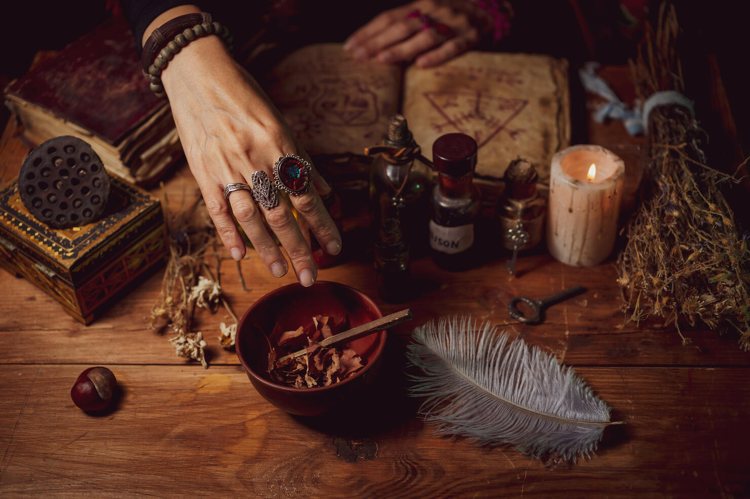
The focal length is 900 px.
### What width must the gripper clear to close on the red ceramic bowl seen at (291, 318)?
0.120 meters.

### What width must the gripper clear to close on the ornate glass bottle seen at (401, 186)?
0.053 meters.

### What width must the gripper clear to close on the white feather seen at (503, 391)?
0.088 meters.

